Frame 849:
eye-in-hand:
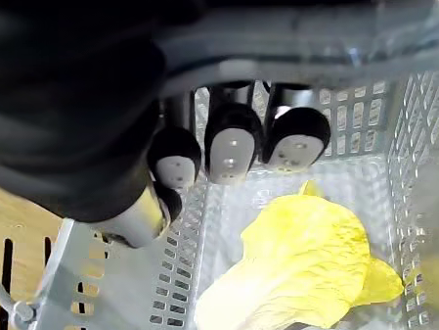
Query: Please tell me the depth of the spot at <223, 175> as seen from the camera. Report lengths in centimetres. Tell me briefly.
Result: It's 11 cm away.
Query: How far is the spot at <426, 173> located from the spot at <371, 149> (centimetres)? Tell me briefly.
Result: 13 cm
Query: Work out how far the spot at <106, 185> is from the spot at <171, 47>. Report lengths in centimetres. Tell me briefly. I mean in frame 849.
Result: Looks like 3 cm.
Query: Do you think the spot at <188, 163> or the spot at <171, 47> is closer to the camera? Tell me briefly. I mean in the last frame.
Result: The spot at <171, 47> is closest.
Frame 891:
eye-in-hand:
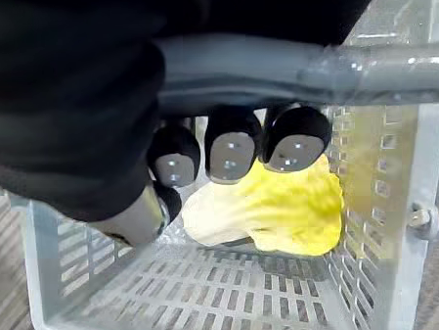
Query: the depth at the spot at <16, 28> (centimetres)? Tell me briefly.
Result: That's 4 cm.
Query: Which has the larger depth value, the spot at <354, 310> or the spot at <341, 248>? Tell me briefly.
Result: I think the spot at <341, 248>.
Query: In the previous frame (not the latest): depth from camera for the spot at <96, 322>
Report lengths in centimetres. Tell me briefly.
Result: The depth is 21 cm.
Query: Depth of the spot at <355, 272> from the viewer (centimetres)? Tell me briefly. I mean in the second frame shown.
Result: I'd say 25 cm.
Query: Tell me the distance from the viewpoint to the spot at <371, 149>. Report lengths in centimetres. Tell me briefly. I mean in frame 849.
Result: That's 35 cm.
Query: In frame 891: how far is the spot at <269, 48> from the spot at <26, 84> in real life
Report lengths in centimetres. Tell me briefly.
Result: Around 5 cm.
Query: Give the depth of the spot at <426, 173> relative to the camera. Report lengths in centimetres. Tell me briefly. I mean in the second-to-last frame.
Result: Depth: 23 cm.
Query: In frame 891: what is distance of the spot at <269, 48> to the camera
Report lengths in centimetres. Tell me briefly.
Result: Close to 7 cm.
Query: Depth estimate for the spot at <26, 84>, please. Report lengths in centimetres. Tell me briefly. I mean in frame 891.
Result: It's about 4 cm away.
